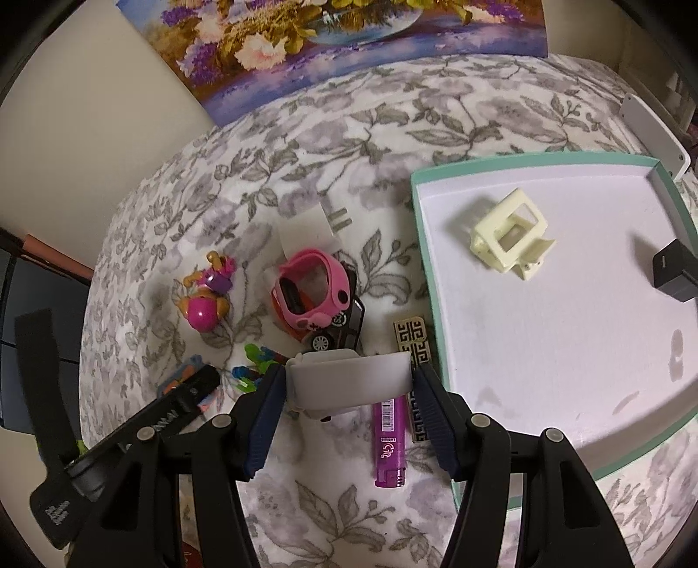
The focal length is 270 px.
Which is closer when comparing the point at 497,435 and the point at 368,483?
the point at 497,435

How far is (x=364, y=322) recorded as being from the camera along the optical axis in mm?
192

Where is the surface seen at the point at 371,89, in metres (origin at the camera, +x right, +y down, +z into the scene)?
(0.030, -0.269, 0.265)

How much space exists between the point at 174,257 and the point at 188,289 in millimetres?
60

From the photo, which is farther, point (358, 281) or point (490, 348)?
point (358, 281)

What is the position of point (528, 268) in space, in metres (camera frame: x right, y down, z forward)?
(0.116, -0.020, 0.142)

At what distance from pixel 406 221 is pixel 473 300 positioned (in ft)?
0.265

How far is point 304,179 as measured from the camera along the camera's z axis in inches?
9.82

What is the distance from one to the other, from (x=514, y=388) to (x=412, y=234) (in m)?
0.133

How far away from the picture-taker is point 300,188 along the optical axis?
0.818 ft

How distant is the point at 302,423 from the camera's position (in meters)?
0.187

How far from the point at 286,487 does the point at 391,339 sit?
0.488ft

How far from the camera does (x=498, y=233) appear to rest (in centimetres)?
16.3

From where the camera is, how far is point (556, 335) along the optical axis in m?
0.138

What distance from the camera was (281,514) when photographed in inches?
6.62

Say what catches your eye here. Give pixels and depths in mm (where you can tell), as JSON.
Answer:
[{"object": "teal-rimmed white tray", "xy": [430, 269], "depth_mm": 159}, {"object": "patterned card", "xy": [412, 345]}, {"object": "white plug", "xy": [310, 227], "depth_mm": 200}, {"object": "flower painting", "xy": [349, 44]}, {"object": "pink watch", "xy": [312, 289], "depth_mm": 215}, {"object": "toy car", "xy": [338, 328], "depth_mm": 168}]

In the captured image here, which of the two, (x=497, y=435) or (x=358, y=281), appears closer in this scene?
(x=497, y=435)

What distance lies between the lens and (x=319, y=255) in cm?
17.1
